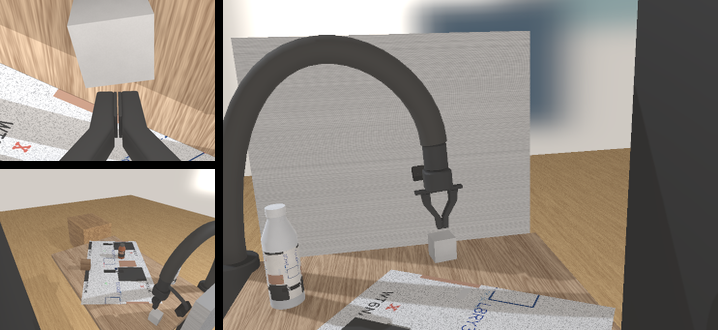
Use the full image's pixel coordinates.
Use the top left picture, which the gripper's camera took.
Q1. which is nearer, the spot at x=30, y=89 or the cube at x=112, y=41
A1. the cube at x=112, y=41

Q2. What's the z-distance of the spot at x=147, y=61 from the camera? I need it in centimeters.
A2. roughly 12.3 cm

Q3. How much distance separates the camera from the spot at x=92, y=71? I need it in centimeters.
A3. roughly 12.7 cm

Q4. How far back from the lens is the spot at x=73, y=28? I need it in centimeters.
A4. roughly 10.8 cm

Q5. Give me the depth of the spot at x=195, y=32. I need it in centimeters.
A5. roughly 16.0 cm

